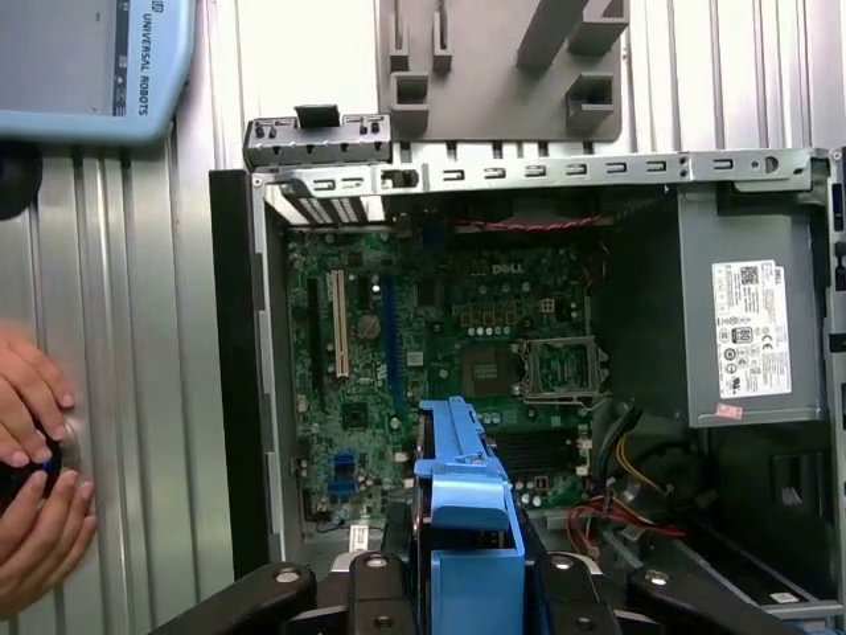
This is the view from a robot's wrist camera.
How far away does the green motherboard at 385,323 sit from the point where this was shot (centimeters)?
42.8 cm
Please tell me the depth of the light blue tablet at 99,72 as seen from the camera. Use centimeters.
40.9 cm
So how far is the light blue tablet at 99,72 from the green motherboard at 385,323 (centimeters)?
30.1 cm
